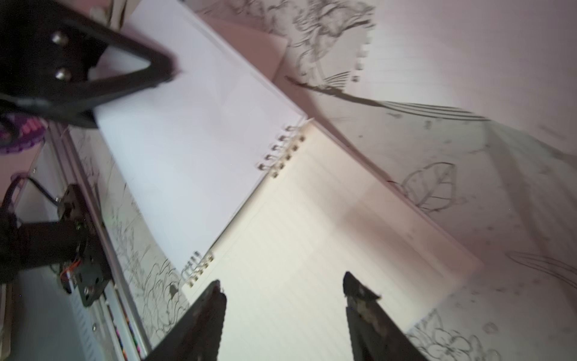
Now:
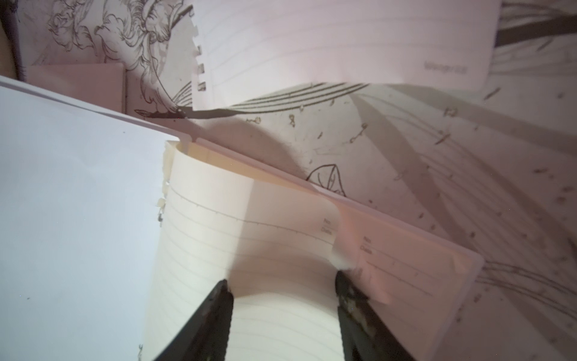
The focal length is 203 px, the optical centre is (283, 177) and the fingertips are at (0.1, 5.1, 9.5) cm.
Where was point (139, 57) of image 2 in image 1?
[305, 40]
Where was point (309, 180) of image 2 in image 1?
[427, 170]
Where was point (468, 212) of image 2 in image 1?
[548, 224]
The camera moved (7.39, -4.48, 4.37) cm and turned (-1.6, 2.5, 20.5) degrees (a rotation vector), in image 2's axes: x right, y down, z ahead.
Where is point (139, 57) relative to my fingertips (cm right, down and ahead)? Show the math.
Match in image 1: (305, 40)
Lens distortion: small
Without the rotation = (305, 40) rotated by (1.6, -2.5, -20.5) degrees = (245, 34)
Disparity in x = 245 - 139 = 106 px
Pixels from centre = 245 - 283 = -38 px
Depth = (focal length * move right - pixels from centre * move ahead) / disparity = (203 * 7.39 - (-38) * 4.37) / 106 = (1500.17 - (-166.06)) / 106 = 1666.23 / 106 = 15.7 cm
Right of the camera ~ -11.1 cm
Down from the camera ~ -8.6 cm
Offset = (right, down, depth) - fingertips = (-11.1, -8.6, 15.7) - (0.1, 5.1, 9.5) = (-11.2, -13.7, 6.2) cm
Between the fingers? no
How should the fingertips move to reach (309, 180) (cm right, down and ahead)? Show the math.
Match in image 1: (427, 170)
Lens distortion: small
Without the rotation = (427, 170) rotated by (1.6, -2.5, -20.5) degrees = (403, 117)
Disparity in x = 403 - 309 = 94 px
Pixels from centre = 403 - 283 = 120 px
Depth = (focal length * move right - pixels from centre * move ahead) / disparity = (203 * 7.39 - 120 * 4.37) / 94 = (1500.17 - 524.4) / 94 = 975.77 / 94 = 10.4 cm
Right of the camera = (x - centre x) * depth / focal length = (309 - 283) * 10.4 / 203 = 1.3 cm
Down from the camera = (y - centre y) * depth / focal length = (180 - 177) * 10.4 / 203 = 0.2 cm
Offset = (right, down, depth) - fingertips = (1.3, 0.2, 10.4) - (0.1, 5.1, 9.5) = (1.2, -4.9, 0.9) cm
Between the fingers? no
